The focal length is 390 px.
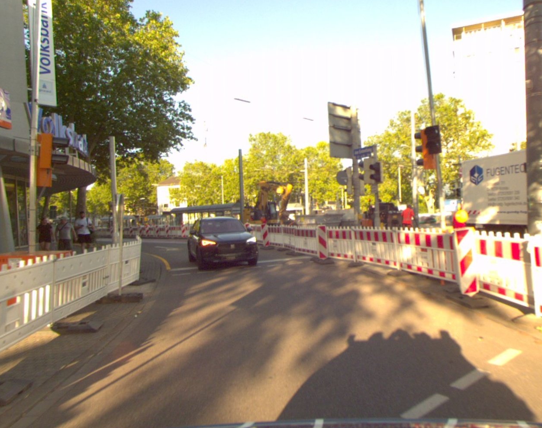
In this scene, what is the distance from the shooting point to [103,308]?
7.95m

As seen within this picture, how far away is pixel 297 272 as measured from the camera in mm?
11431

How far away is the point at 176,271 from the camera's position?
13.6m

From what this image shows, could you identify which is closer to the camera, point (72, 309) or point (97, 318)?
point (72, 309)

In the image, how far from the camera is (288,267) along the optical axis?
41.0 feet

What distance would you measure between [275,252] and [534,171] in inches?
425

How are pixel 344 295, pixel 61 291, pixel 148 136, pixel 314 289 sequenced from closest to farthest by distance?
pixel 61 291, pixel 344 295, pixel 314 289, pixel 148 136

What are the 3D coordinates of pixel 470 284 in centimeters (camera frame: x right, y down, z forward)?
(319, 112, 584)

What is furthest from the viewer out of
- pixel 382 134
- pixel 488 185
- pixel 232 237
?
pixel 382 134

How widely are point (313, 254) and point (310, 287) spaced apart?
4.26 meters

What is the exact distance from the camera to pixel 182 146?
32678mm

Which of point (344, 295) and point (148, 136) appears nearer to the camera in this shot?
point (344, 295)

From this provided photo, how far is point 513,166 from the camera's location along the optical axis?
12.5 meters

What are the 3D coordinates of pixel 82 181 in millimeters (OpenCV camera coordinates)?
(-7045, -1247, 16304)

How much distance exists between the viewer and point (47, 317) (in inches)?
238

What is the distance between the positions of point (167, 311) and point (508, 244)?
11.8m

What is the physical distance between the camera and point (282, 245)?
56.1 ft

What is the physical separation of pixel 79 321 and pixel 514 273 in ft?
23.0

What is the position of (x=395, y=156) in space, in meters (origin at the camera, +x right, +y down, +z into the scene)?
(17.69, -8.05, 53.37)

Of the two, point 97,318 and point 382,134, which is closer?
point 97,318

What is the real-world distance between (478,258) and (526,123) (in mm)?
6587

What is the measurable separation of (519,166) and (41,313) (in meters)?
13.5

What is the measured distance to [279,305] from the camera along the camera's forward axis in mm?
7514
